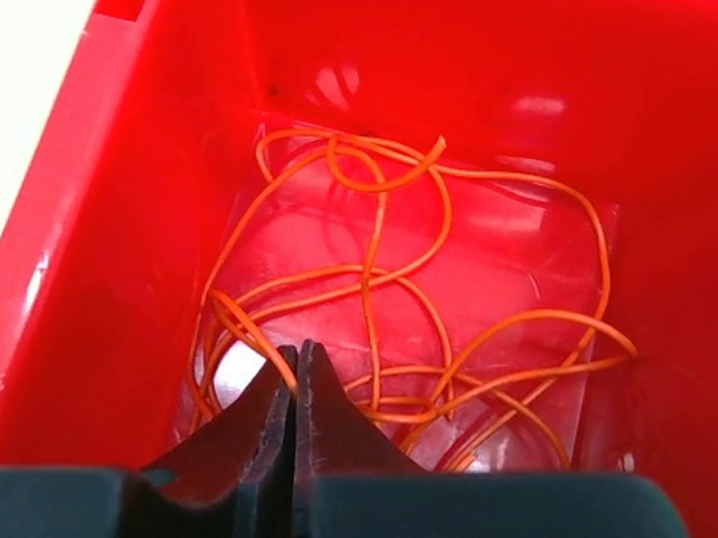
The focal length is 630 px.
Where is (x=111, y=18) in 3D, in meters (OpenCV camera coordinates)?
(-0.040, -0.041, 0.100)

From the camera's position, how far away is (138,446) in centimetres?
13.2

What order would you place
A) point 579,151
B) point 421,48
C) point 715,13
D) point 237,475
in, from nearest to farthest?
point 237,475, point 715,13, point 421,48, point 579,151

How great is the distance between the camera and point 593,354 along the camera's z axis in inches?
6.45

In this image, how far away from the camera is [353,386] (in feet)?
0.49

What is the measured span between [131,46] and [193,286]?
0.199 feet

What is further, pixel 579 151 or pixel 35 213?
pixel 579 151

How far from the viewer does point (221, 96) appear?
137 millimetres

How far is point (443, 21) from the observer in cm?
13.1

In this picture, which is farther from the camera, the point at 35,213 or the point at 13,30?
the point at 13,30

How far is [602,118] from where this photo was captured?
0.15 m

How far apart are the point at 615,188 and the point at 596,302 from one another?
0.03 meters

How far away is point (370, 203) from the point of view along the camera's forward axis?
0.16 meters

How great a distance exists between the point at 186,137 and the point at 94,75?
28 mm

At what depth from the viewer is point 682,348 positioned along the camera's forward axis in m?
0.14

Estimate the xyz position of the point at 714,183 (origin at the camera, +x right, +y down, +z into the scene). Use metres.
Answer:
(0.076, -0.018, 0.139)

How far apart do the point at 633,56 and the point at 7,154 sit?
0.516 ft

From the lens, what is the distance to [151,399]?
0.13 m

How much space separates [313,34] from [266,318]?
0.221 ft

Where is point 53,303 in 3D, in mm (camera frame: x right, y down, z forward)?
(-46, 5, 91)

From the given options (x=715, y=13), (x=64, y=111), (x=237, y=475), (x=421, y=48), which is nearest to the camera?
(x=237, y=475)

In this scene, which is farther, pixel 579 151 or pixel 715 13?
pixel 579 151
